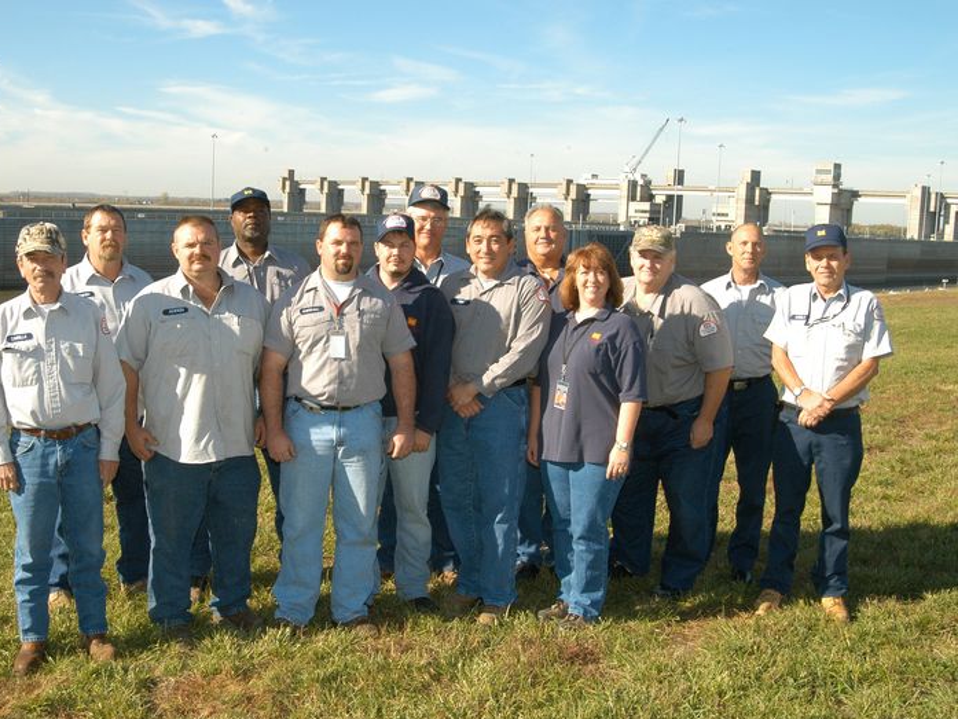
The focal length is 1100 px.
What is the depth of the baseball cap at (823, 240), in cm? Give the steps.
Endpoints: (804, 242), (847, 238)
Real size ≈ 19.1 cm
Size in the image = √((847 - 804)² + (242 - 238)²) = 43 px
Distance from the camera = focal length · real size / size in the image = 1100 · 19.1 / 43 = 488.6 cm
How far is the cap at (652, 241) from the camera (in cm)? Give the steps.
Endpoints: (629, 247), (675, 248)
Real size ≈ 21.4 cm
Size in the image = √((675 - 629)² + (248 - 247)²) = 46 px
Distance from the camera = focal length · real size / size in the image = 1100 · 21.4 / 46 = 511.7 cm
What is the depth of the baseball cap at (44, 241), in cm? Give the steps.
Endpoints: (15, 245), (66, 245)
Real size ≈ 19.5 cm
Size in the image = 66 - 15 = 51 px
Distance from the camera = focal length · real size / size in the image = 1100 · 19.5 / 51 = 420.6 cm
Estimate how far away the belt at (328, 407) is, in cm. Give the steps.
Endpoints: (288, 398), (357, 408)
Real size ≈ 30.0 cm
Size in the image = √((357 - 288)² + (408 - 398)²) = 70 px
Distance from the camera = focal length · real size / size in the image = 1100 · 30.0 / 70 = 471.4 cm
